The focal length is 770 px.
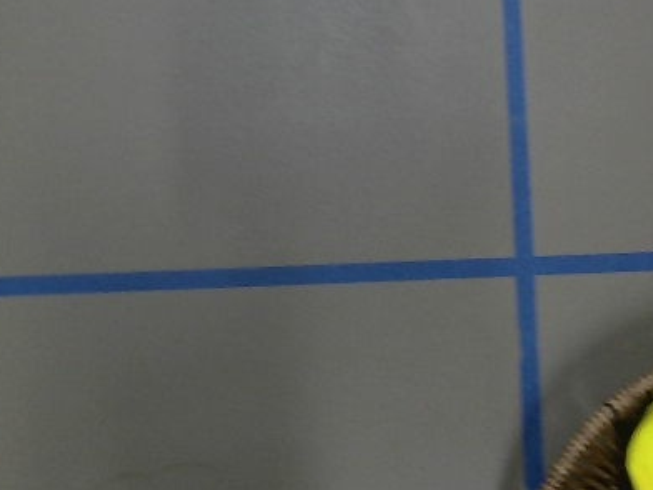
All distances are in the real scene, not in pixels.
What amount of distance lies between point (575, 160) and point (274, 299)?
0.174 metres

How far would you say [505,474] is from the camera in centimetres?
38.4

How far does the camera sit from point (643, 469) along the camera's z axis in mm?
328

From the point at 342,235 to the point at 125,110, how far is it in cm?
13.2

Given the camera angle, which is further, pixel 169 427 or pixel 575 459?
pixel 169 427

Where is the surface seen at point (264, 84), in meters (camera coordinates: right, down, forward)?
(-0.033, -0.086, 0.408)

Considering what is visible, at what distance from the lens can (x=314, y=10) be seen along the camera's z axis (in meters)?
0.412

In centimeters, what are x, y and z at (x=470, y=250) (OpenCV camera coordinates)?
(7.5, 0.3, 39.6)

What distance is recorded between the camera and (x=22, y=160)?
1.337ft

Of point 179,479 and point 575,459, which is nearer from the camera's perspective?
point 575,459

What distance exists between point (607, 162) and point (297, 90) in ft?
0.556

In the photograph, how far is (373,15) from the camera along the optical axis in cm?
41.1

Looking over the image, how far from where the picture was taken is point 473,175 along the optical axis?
0.400m

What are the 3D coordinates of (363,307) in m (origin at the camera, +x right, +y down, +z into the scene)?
(0.019, 0.032, 0.395)

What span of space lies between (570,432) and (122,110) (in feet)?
0.930

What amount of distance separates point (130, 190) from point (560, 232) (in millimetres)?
225

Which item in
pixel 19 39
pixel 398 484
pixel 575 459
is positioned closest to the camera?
pixel 575 459

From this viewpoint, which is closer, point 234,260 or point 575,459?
point 575,459

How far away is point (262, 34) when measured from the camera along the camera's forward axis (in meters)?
0.411

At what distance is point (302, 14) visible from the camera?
0.412 metres

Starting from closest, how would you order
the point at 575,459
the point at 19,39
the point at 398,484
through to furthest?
the point at 575,459 < the point at 398,484 < the point at 19,39

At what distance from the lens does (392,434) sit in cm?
38.8

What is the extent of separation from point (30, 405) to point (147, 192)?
118 mm
